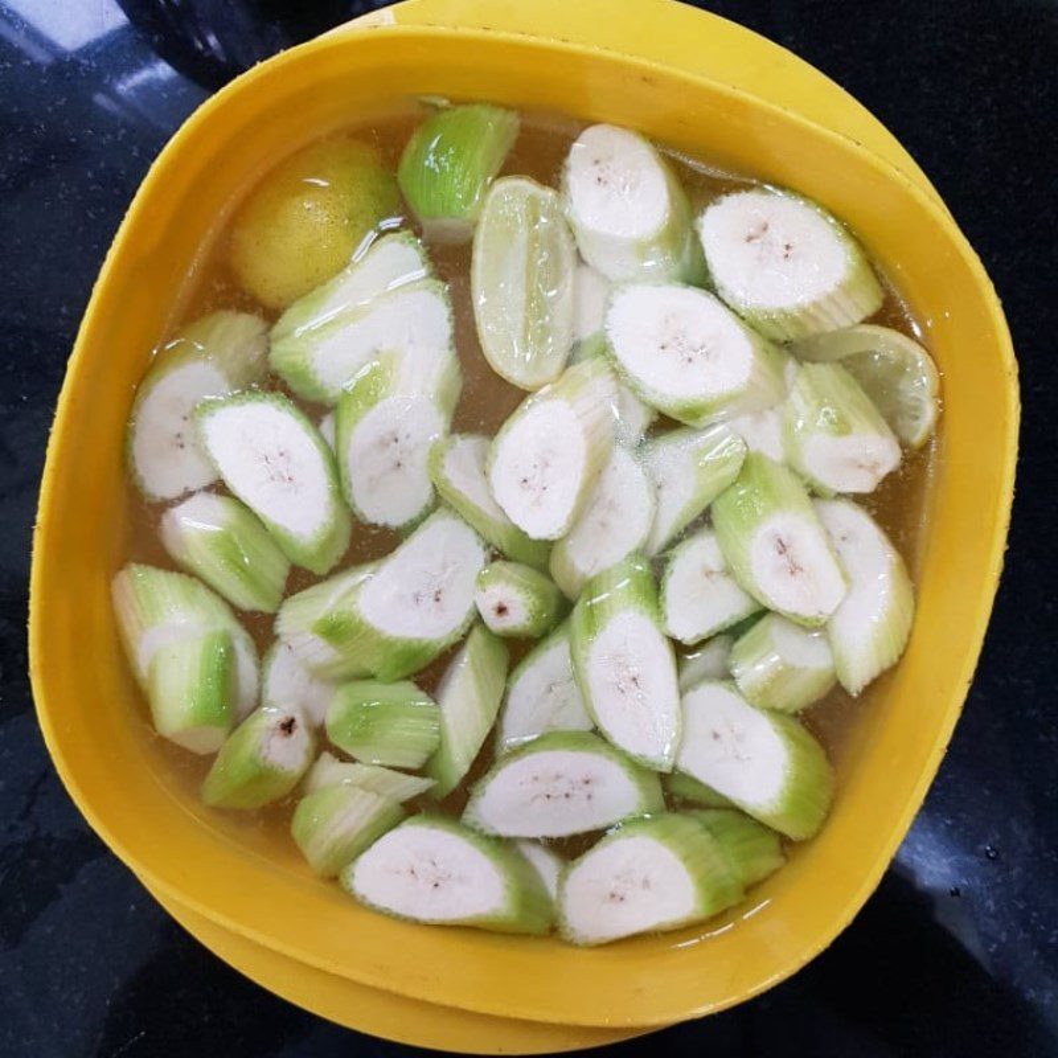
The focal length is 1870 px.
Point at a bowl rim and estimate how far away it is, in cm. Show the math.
Location: (974, 620)
Opposite edges: (53, 438), (989, 597)
Size in the image = sqrt((989 - 53)^2 + (597 - 438)^2) = 949 px
Physical size ≈ 21.5 cm
Distance from the camera = focal length * physical size / size in the image = 1870 * 21.5 / 949 = 42.4 cm
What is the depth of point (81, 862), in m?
0.51
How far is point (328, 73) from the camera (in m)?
0.44
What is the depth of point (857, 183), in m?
0.43
